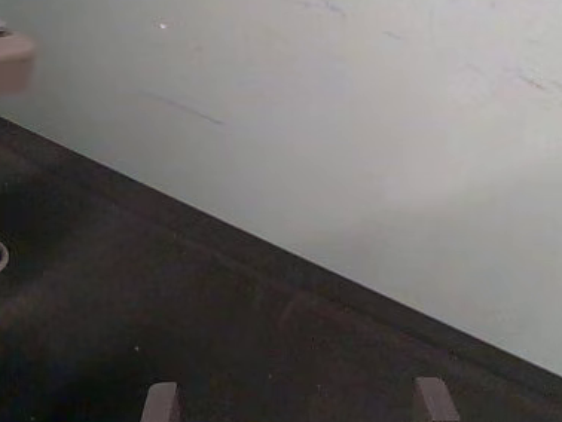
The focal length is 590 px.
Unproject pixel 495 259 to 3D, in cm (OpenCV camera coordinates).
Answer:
(25.3, 5.7, 70.5)

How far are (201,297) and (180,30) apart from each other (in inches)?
17.54

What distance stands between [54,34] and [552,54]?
0.599 meters

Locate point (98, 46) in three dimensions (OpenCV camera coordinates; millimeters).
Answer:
(-236, -213, 737)

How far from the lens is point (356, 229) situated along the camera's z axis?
74.1 cm

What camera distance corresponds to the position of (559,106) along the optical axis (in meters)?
0.621

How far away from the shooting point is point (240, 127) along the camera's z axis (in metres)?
0.729

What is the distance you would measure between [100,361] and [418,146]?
0.482 meters

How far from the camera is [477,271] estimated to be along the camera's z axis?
0.717m

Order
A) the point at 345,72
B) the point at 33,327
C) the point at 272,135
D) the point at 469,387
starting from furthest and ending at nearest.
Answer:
the point at 272,135
the point at 345,72
the point at 469,387
the point at 33,327

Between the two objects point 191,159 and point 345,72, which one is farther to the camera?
point 191,159

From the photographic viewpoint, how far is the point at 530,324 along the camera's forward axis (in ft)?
2.384

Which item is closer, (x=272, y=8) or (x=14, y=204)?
(x=14, y=204)

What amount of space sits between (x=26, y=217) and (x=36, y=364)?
11.9 centimetres

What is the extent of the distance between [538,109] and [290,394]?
459mm

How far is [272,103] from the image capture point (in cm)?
70.6

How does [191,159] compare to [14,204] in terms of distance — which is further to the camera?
[191,159]

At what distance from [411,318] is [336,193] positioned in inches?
13.31

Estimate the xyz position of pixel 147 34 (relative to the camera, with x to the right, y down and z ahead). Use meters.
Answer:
(-0.166, -0.220, 0.713)

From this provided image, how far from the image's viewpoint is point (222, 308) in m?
0.353

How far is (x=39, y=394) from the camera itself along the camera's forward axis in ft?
0.872

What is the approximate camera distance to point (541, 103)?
62.4 cm

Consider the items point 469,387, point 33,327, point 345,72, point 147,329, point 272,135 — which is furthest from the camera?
point 272,135
